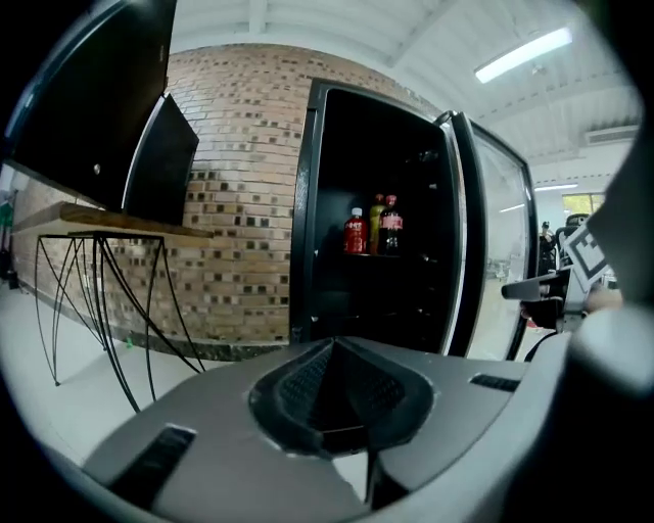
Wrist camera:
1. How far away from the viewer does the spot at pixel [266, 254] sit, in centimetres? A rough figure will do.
80
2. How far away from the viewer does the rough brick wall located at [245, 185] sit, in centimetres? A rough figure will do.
73
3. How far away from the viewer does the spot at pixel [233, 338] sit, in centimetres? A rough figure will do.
76
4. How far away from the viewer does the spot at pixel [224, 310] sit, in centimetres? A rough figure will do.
75
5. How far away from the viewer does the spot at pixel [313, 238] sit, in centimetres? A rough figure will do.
24
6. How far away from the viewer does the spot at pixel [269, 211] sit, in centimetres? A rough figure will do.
79
